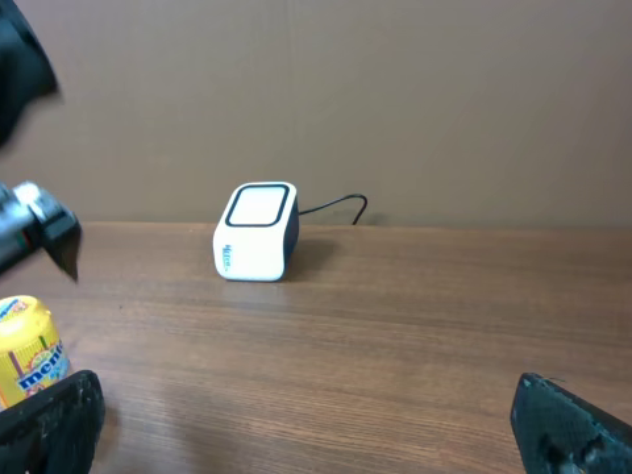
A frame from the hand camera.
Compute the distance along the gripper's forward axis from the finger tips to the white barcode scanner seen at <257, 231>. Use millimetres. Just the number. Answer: 394
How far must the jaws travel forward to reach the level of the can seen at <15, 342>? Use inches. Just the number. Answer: 7.2
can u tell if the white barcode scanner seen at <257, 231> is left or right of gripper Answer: left
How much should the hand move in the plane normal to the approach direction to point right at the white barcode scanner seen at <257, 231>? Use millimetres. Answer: 63 to the left / 135 down
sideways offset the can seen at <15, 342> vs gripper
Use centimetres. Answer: 22.1 to the left
